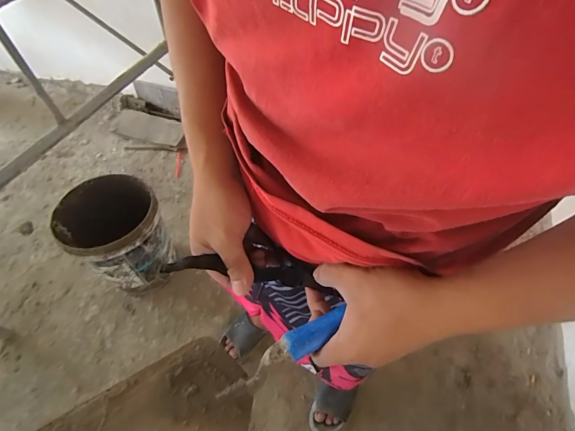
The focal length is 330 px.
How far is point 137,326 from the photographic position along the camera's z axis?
3.881ft

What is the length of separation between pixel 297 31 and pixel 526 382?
136.7 centimetres

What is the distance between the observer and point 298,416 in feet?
3.343

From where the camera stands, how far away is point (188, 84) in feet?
1.083

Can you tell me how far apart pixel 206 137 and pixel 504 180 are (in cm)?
25.0

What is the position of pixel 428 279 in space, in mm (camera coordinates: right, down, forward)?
(113, 51, 262)

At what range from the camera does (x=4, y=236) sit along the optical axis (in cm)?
139.9

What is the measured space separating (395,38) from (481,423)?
4.114 ft

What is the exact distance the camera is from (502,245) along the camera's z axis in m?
0.309

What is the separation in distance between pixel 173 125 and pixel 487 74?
183.0cm

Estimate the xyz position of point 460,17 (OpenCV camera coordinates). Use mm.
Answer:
(71, -81, 135)

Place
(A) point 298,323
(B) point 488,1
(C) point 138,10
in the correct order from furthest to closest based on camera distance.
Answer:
(C) point 138,10
(A) point 298,323
(B) point 488,1

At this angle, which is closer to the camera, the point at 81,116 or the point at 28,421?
the point at 28,421

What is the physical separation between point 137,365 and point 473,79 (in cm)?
127.4

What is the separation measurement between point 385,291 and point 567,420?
1198mm

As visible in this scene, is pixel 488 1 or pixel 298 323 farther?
pixel 298 323

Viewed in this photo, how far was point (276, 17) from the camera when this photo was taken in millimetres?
199

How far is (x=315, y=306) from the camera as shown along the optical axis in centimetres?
34.1

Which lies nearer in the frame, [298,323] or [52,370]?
[298,323]

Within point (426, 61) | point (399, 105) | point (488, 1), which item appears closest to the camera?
point (488, 1)

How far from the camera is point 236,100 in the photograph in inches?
11.17

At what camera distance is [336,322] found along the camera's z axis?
29.8cm

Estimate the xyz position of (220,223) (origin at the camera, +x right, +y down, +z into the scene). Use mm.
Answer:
(-63, 7, 312)
